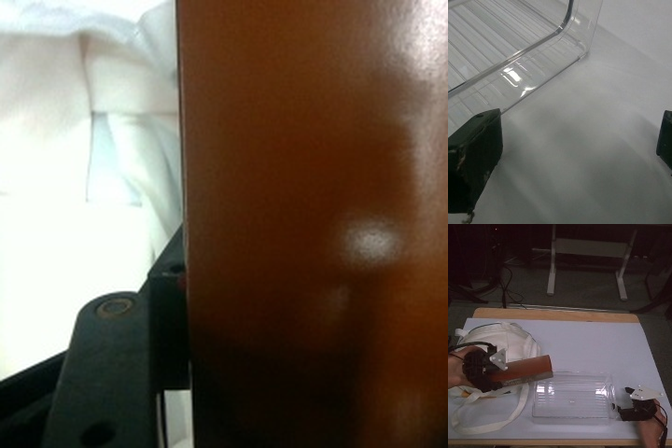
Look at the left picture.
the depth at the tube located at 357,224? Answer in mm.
Roughly 63 mm.
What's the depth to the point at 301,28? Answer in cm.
Roughly 6.1 cm.
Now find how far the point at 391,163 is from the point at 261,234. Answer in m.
Roughly 0.024 m.
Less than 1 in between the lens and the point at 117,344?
Nope.
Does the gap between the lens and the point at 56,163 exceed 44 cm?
Nope.
